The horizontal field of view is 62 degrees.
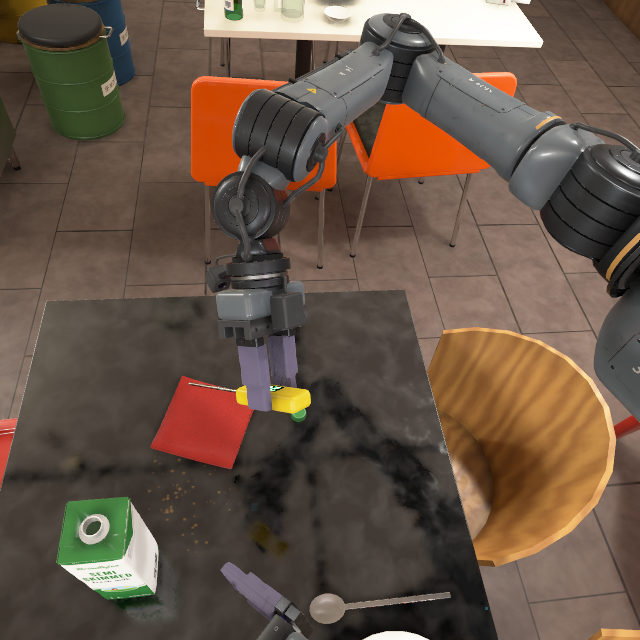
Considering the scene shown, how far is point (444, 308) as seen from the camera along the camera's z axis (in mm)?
2082

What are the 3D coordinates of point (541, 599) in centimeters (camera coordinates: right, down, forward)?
(62.0, 78.3, 148.1)

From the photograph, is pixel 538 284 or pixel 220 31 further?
pixel 538 284

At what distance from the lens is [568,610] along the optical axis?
57.89 inches

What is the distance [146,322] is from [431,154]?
48.41 inches

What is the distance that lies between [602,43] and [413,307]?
2.853 meters

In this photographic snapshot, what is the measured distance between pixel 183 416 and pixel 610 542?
1.398m

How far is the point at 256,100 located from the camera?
516mm

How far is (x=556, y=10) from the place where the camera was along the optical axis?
3.860m

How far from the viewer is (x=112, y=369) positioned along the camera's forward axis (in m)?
0.951

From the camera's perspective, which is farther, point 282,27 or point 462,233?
point 462,233

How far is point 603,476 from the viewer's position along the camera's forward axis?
2.914ft

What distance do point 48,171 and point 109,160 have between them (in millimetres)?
263

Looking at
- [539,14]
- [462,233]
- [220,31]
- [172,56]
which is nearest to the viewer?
[220,31]

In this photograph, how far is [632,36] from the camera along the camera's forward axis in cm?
371.0

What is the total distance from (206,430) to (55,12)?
2244 millimetres

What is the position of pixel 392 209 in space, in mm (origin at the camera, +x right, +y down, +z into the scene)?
(330, -502, 2404)

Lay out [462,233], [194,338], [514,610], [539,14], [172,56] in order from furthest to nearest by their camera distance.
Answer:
[539,14] > [172,56] > [462,233] > [514,610] > [194,338]

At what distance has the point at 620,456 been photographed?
5.792 ft

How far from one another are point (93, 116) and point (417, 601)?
8.021 feet

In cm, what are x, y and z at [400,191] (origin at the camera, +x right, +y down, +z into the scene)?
(37.8, -60.4, 248.5)

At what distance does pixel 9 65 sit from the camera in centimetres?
282.7

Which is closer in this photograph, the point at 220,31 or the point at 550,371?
the point at 550,371
